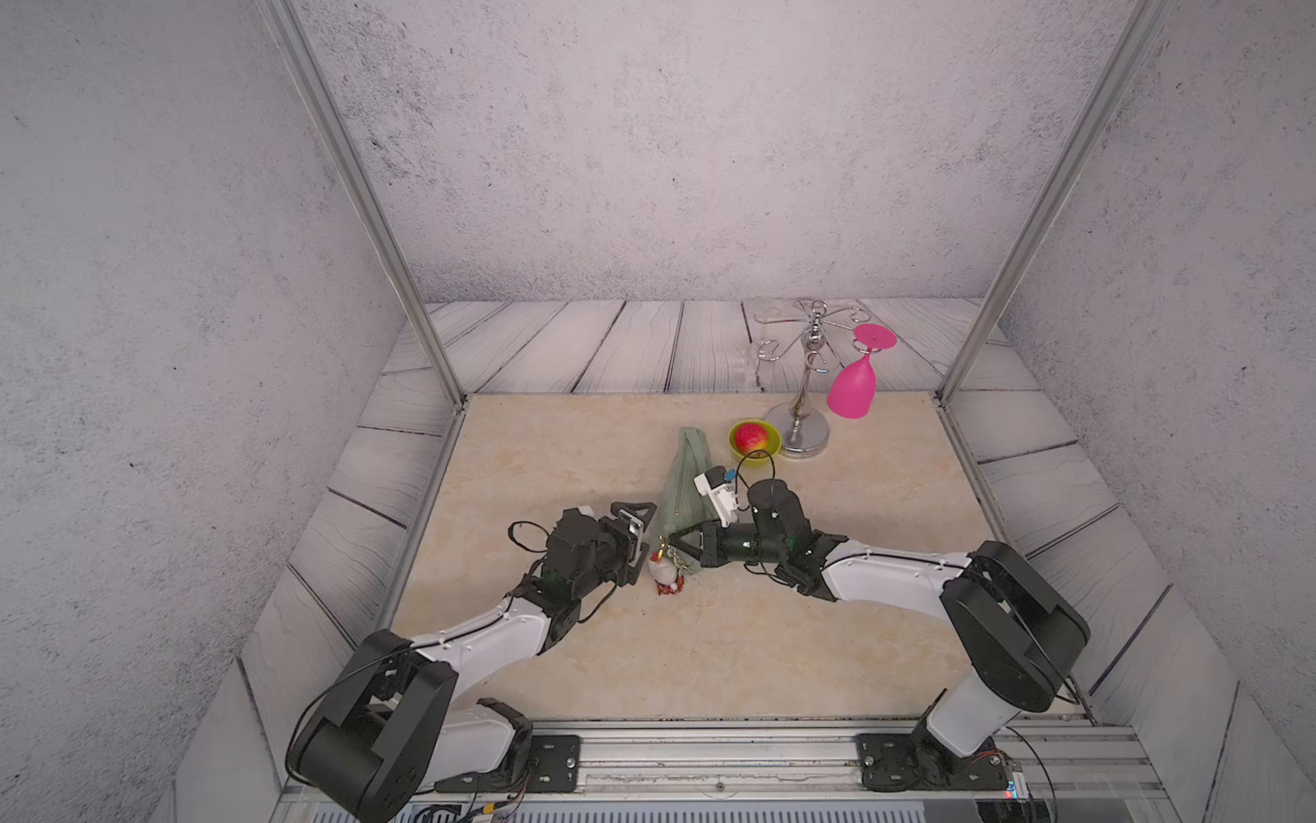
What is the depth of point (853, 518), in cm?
103.3
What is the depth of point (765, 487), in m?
0.71
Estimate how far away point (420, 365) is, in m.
1.12
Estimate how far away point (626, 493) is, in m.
1.06
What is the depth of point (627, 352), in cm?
117.5
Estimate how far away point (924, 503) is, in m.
1.04
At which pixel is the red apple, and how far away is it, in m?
(752, 440), 1.067 m
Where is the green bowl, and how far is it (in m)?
(754, 443), 1.066 m
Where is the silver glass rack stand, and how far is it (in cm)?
(800, 430), 114.8 cm
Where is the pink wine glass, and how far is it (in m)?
(850, 394), 0.992 m
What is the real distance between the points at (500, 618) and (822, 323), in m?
0.71
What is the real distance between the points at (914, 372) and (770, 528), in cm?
74.3
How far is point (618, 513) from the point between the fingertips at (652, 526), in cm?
10.0
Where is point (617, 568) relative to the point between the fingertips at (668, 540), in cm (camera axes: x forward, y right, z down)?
-6.2, -7.5, 2.9
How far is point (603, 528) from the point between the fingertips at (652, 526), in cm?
10.8
